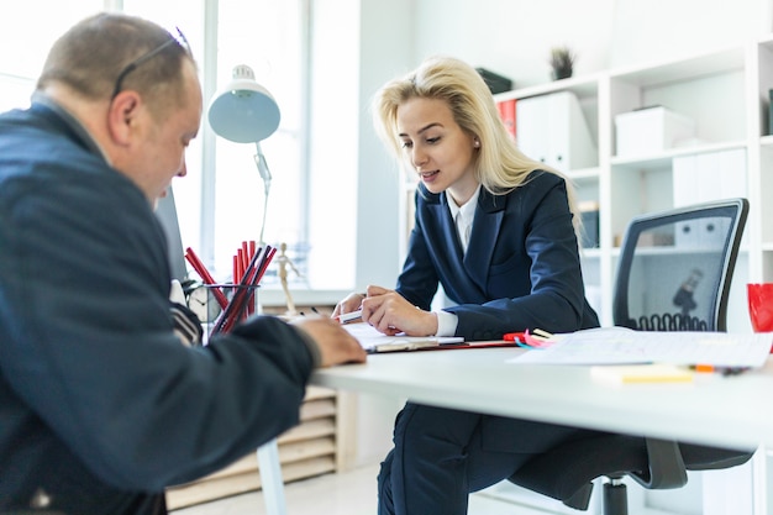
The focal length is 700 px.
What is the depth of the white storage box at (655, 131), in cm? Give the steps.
Endpoints: (615, 137), (695, 122)
Actual size ≈ 31.4 cm
Apparent size = √((695 - 615)² + (137 - 122)²) = 81 px
Depth = focal length × actual size / apparent size = 700 × 31.4 / 81 = 271.4 cm
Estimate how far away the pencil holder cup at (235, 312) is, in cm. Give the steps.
Endpoints: (244, 285), (209, 339)
Actual size ≈ 10.4 cm
Apparent size = √((244 - 209)² + (339 - 285)²) = 64 px
Depth = focal length × actual size / apparent size = 700 × 10.4 / 64 = 113.8 cm
